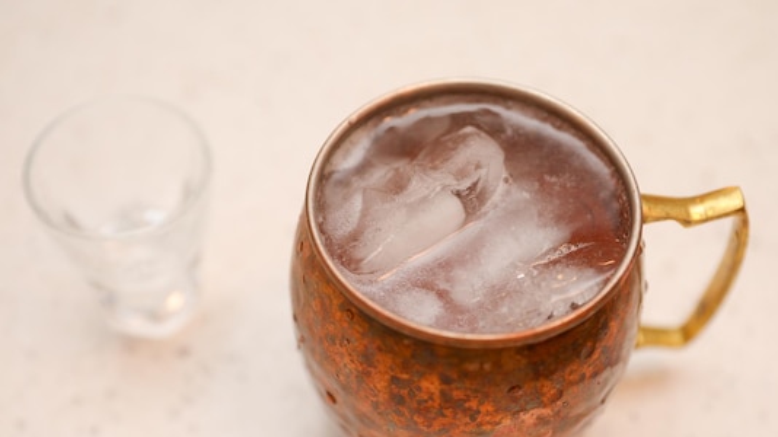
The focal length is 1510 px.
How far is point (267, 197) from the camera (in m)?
0.479
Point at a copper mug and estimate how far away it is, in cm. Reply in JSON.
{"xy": [484, 373], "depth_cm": 34.9}
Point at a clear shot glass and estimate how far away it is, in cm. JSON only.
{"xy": [126, 207], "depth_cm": 47.1}
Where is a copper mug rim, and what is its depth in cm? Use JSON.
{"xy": [500, 93], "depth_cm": 39.0}
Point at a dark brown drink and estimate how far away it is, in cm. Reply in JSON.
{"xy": [472, 214], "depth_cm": 37.6}
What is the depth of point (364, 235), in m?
0.368
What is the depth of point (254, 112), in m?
0.498
